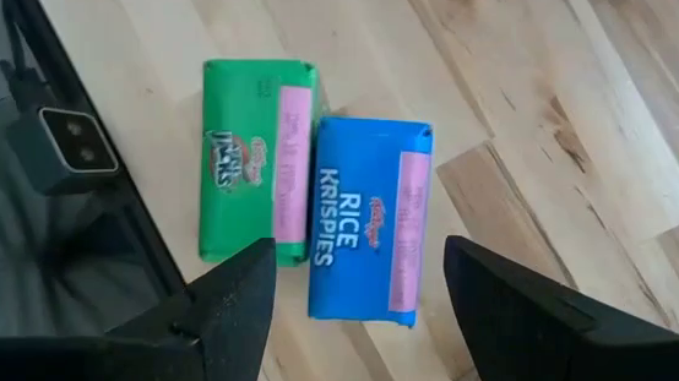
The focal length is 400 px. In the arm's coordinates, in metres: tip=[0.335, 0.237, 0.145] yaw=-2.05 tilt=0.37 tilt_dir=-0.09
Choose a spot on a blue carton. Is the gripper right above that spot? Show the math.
Blue carton: at (373, 165)
Going straight down, the gripper lands at: (370, 237)
Gap right in the picture ≈ 0.001 m
Gap up in the picture ≈ 0.024 m
Picture right, in the arm's axes = (cos(yaw), sin(yaw)) = (cos(-2.05), sin(-2.05)) = (-0.461, -0.887)
Picture up, in the arm's axes = (-sin(yaw), cos(yaw)) = (0.887, -0.461)
Move = gap right × picture right + gap up × picture up = 0.001 × (-0.461, -0.887) + 0.024 × (0.887, -0.461) = (0.021, -0.012) m
Goal = tip + move = (0.335, 0.237) + (0.021, -0.012) = (0.356, 0.225) m
Length of the move = √(0.021² + (-0.012)²) = 0.024 m
Lined up (within 0.02 m)? 0.024 ≥ 0.02, so no
